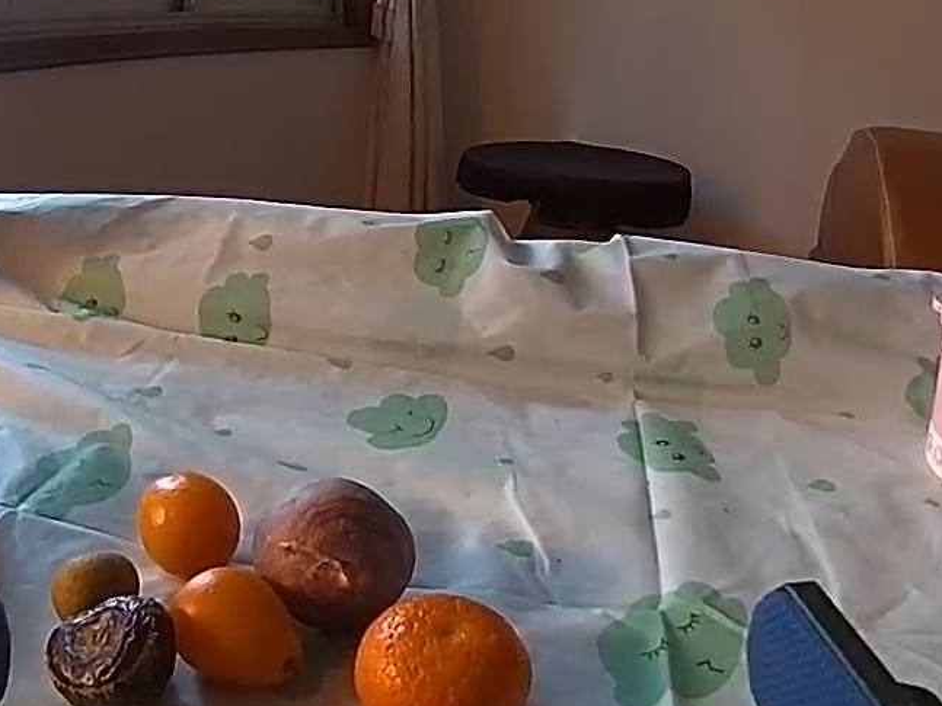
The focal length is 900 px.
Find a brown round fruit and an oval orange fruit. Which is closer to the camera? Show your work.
Brown round fruit: at (337, 549), depth ≈ 25.1 cm
Oval orange fruit: at (441, 668), depth ≈ 21.3 cm
Depths: 21.3 < 25.1
Answer: oval orange fruit
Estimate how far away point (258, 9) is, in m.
2.107
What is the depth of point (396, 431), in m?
0.406
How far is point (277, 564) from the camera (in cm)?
25.4
